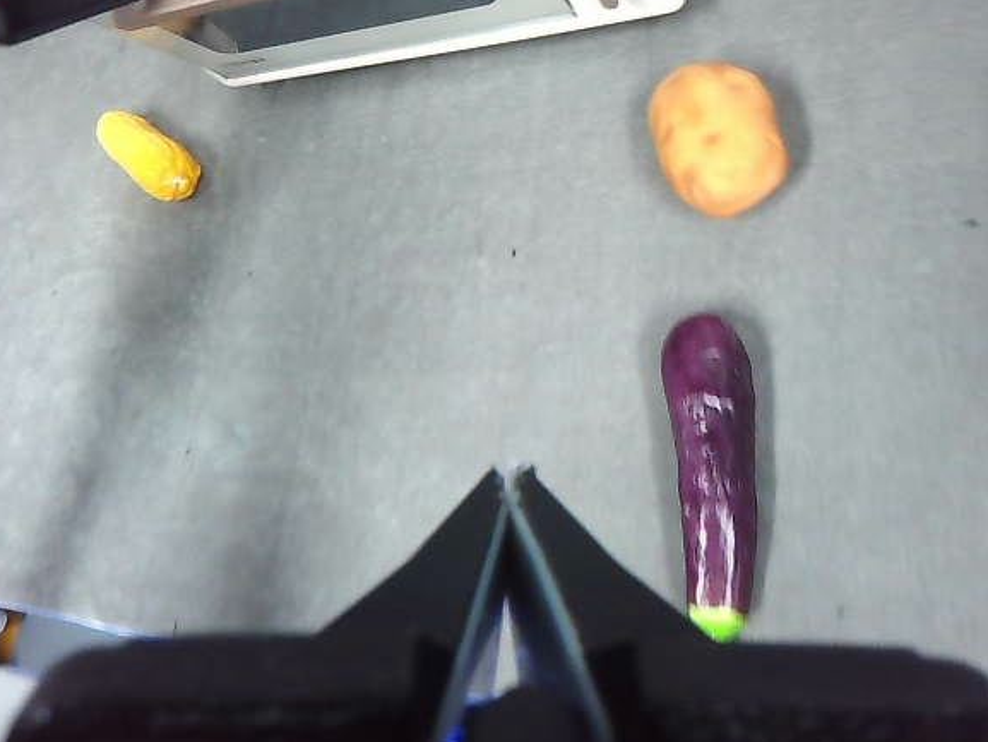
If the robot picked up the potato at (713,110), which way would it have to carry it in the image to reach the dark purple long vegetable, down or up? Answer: down
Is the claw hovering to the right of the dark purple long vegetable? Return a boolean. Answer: False
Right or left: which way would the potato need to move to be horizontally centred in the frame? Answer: left
